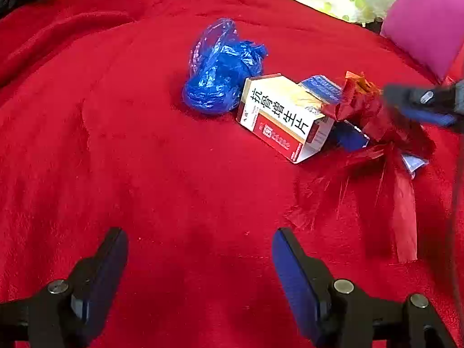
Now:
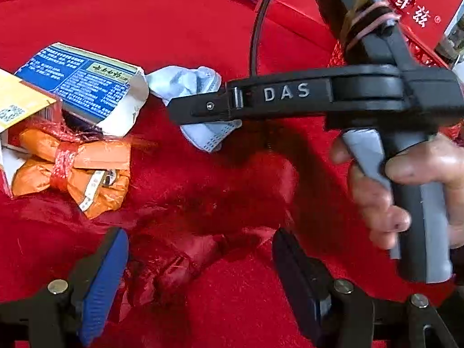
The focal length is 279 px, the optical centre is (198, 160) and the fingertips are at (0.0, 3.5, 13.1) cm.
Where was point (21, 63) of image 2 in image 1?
[298, 79]
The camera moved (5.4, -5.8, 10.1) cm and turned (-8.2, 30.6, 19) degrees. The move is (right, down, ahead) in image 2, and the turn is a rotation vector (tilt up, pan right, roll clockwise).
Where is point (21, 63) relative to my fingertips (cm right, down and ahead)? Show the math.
Same point in image 1: (298, 79)
Lens distortion: too large to triangulate
Estimated depth ≈ 21.1 cm
Right of the camera ≈ -16.5 cm
Down from the camera ≈ -9.1 cm
Offset = (right, down, depth) − fingertips = (-16.5, -9.1, 21.1) − (0.0, 3.5, 13.1) = (-16.5, -12.6, 8.0) cm
Would closing now pinch that exact spot? no
